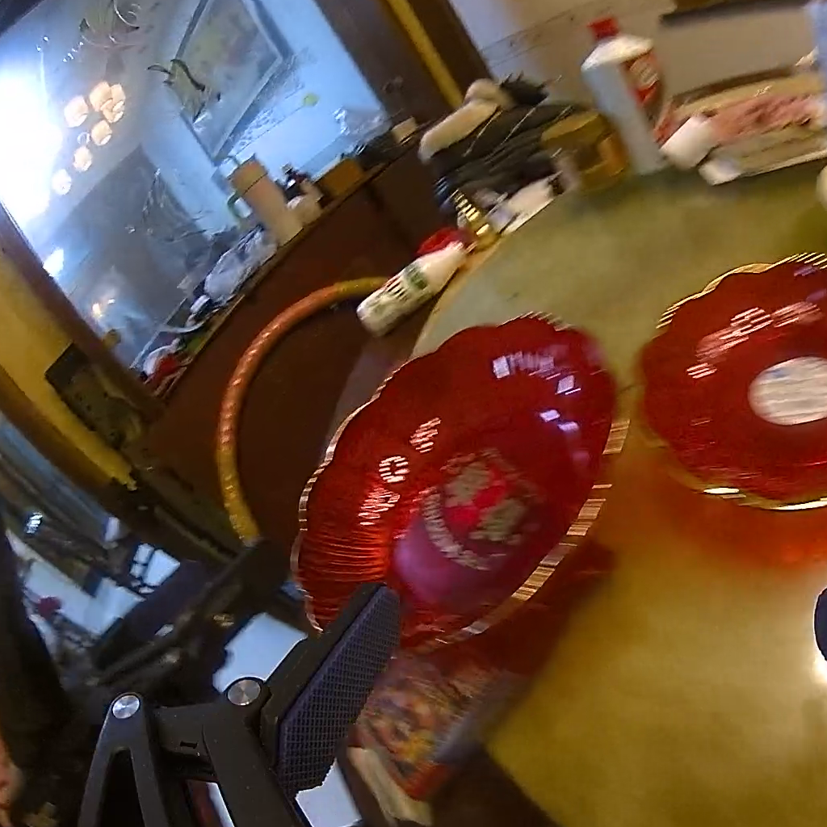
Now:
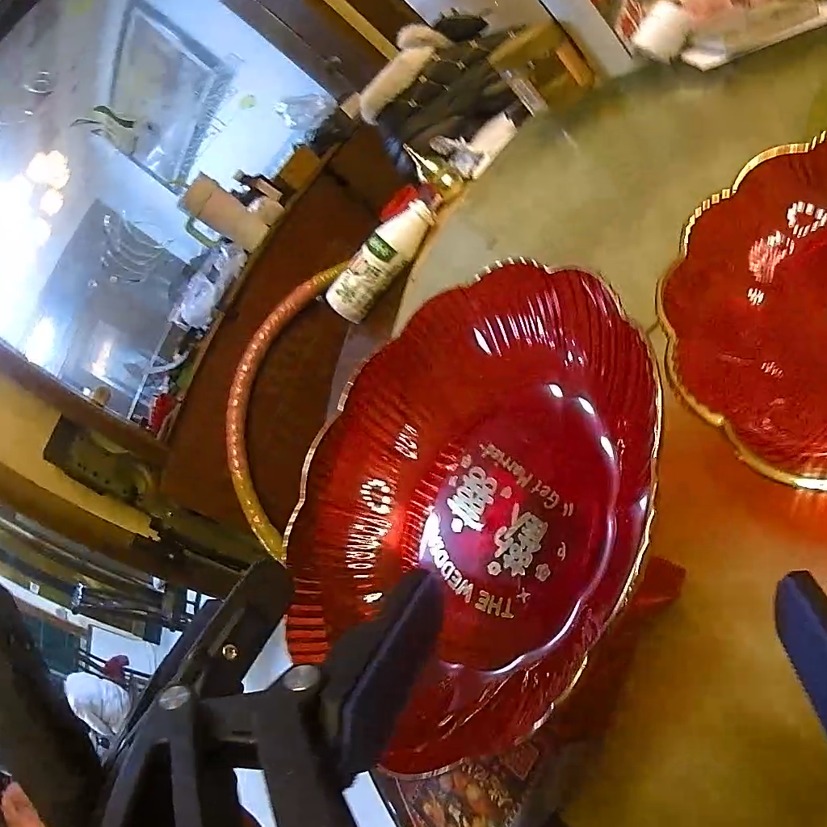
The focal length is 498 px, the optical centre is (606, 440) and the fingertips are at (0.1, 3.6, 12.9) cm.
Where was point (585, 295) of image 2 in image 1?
[585, 347]
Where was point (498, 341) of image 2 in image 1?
[510, 373]
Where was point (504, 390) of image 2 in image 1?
[509, 409]
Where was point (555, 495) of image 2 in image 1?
[534, 488]
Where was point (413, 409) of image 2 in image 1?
[432, 412]
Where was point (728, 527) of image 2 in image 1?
[655, 521]
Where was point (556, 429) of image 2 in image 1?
[544, 442]
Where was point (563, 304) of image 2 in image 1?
[563, 355]
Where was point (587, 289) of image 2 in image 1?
[587, 343]
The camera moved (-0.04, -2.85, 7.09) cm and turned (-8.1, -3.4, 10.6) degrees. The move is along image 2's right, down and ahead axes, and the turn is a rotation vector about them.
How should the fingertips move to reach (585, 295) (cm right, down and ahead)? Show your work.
Match in image 1: (585, 347)
Lens distortion: too large to triangulate
Depth by eye ~ 17.3 cm
Right of the camera ~ -0.8 cm
Down from the camera ~ -5.2 cm
From the fingertips = (right, down, depth) - fingertips = (-0.8, -5.2, 17.3) - (0.1, 3.6, 12.9) = (-0.9, -8.8, 4.4) cm
Between the fingers? no
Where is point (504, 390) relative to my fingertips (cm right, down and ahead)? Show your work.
Match in image 1: (509, 409)
Lens distortion: small
Corrected for the turn = (509, 409) rotated by (8.1, 3.4, -10.6) degrees = (527, 354)
Shift in y = 354 - 390 = -36 px
Pixels from centre = 354 - 440 = -86 px
Depth = (focal length * move down - pixels from centre * move ahead) / shift = (498 * (-2.85) - (-86) * 7.09) / (-36) = (-1419.3 - (-609.74)) / (-36) = -809.56 / (-36) = 22.5 cm
Right of the camera = (x - centre x) * depth / focal length = (504 - 606) * 22.5 / 498 = -4.6 cm
Down from the camera = (y - centre y) * depth / focal length = (390 - 440) * 22.5 / 498 = -2.3 cm
From the fingertips = (right, down, depth) - fingertips = (-4.6, -2.3, 22.5) - (0.1, 3.6, 12.9) = (-4.7, -5.9, 9.6) cm
Between the fingers? no
